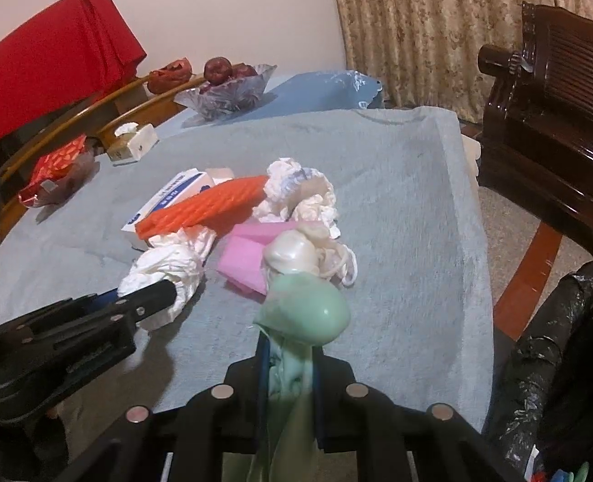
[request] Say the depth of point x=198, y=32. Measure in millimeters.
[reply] 1372
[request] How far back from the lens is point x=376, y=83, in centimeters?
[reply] 82.2
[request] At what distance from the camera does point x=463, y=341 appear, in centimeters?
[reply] 11.9
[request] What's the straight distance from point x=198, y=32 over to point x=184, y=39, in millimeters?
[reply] 105
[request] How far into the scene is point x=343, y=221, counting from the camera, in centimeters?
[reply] 23.3
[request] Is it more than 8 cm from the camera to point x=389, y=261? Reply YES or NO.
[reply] YES
